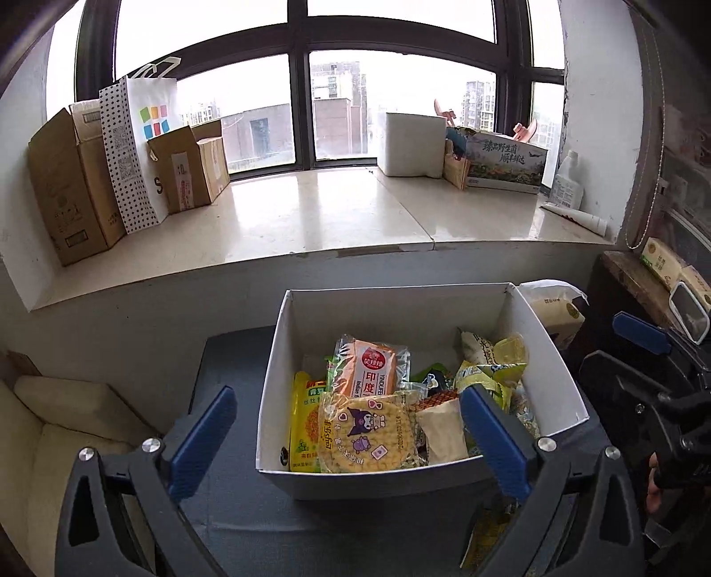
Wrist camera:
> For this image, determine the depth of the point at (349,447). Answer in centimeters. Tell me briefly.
The estimated depth of the point at (349,447) from the camera is 20.8 centimeters.
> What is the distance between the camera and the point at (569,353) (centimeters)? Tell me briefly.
From where the picture was taken, the point at (569,353) is about 37.1 centimeters away.
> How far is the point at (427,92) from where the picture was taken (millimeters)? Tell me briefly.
The point at (427,92) appears at a camera distance of 665 millimeters.
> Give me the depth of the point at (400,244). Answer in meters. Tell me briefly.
From the viewpoint of this photo, the point at (400,244) is 0.374 meters away.
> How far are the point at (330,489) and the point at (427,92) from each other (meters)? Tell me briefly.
Measured point to point, the point at (330,489) and the point at (427,92) are 1.016 meters apart.
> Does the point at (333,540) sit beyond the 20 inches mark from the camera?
No.
